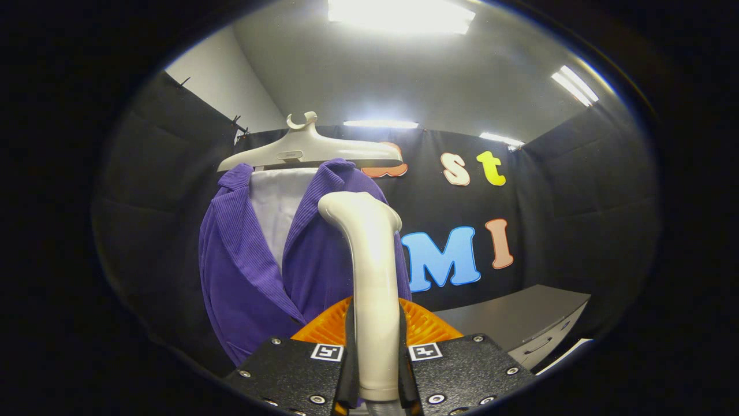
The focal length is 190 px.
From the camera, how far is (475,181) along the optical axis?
3.084 feet

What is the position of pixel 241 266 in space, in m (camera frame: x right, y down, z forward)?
(-0.192, 0.083, 0.212)

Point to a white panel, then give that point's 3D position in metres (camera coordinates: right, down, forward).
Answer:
[276, 214], at (-0.160, -0.002, 0.275)

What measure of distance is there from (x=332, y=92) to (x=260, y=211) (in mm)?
2772

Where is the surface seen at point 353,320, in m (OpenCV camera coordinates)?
(-0.014, 0.071, 0.096)

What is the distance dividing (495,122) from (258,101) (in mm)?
3674

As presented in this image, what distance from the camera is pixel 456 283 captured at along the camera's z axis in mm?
754

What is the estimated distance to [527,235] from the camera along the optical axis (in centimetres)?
83.5

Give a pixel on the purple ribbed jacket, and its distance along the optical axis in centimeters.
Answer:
(242,266), 21.3 centimeters

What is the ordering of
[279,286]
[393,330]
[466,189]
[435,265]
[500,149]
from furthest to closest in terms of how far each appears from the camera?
[500,149], [466,189], [435,265], [279,286], [393,330]

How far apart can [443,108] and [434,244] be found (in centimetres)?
269.2

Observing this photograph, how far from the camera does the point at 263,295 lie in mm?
216

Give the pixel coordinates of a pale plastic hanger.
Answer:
[309, 151]

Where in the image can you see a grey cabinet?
(519, 326)

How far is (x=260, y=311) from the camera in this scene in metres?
0.215

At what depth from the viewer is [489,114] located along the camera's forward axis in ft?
7.358

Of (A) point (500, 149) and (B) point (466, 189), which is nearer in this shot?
(B) point (466, 189)

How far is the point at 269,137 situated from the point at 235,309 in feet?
3.892

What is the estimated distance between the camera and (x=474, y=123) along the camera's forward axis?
259.5cm

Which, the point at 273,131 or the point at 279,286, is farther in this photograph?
the point at 273,131

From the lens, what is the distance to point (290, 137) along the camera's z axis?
1.084 ft
